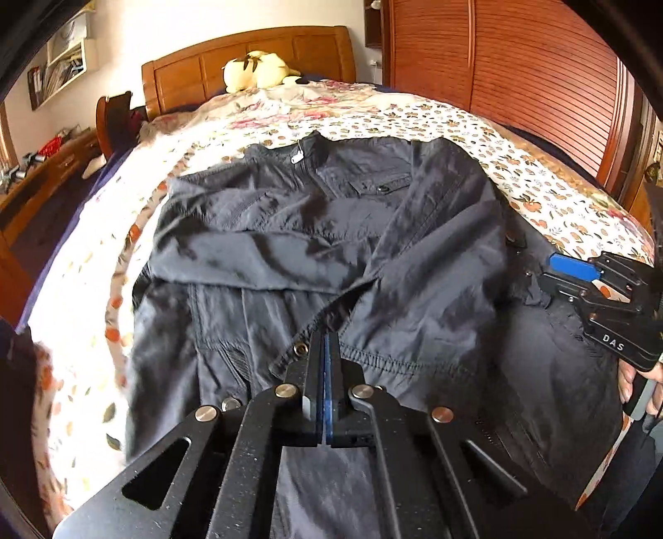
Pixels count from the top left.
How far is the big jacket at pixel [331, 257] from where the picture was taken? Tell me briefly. Roughly 243 mm from the viewpoint.
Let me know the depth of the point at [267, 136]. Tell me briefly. I'd say 588 mm.
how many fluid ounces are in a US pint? There are 16 US fluid ounces in a US pint.
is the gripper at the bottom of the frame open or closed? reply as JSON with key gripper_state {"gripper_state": "closed"}
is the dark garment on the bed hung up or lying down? It's lying down, spread across the bed with its sleeves folded over the front.
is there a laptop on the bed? No, there's no laptop on the bed.
